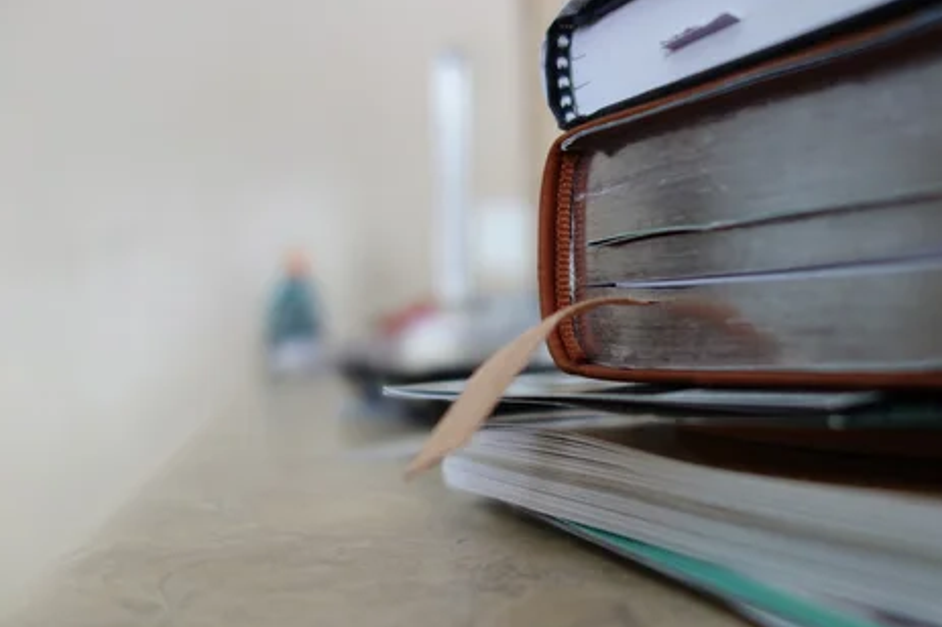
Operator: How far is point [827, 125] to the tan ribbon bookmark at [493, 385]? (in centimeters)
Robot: 6.6 centimetres
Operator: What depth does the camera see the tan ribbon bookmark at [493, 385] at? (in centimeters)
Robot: 20.1 centimetres
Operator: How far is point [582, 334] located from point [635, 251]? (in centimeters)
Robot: 1.7 centimetres
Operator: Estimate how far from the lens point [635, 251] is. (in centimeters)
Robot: 21.5 centimetres
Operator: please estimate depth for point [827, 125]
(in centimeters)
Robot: 19.3 centimetres
